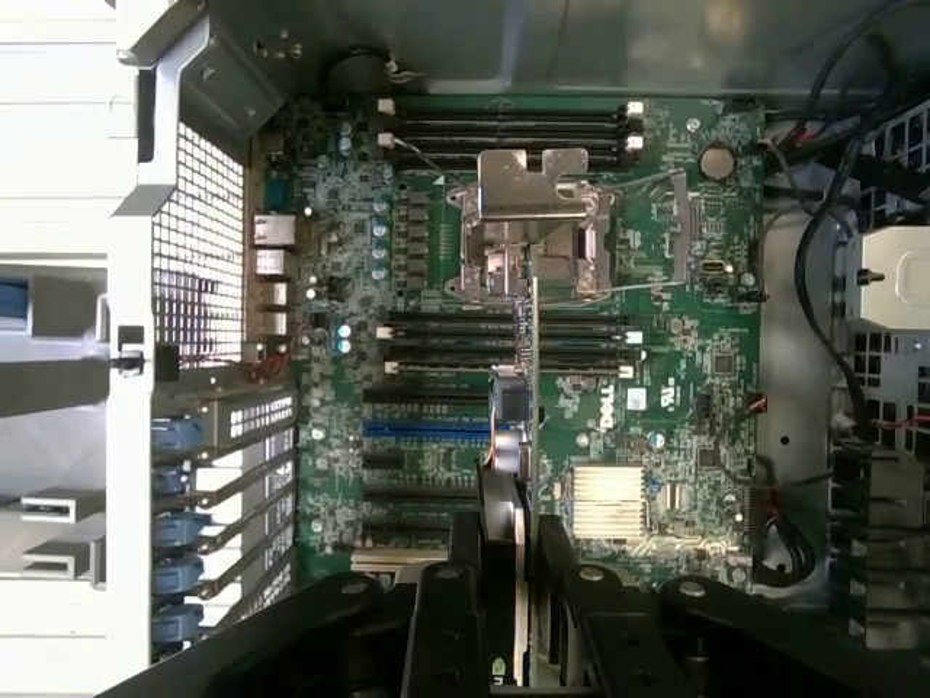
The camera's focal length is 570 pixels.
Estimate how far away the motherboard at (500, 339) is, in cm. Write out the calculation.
Real size ~ 28.3 cm
Endpoints: (295, 335), (757, 344)
Size in pixels = sqrt((757 - 295)**2 + (344 - 335)**2) = 462 px
Distance = focal length * real size / size in pixels = 570 * 28.3 / 462 = 34.9 cm
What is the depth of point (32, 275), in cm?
33.8
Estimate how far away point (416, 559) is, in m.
0.34
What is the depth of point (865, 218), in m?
0.34
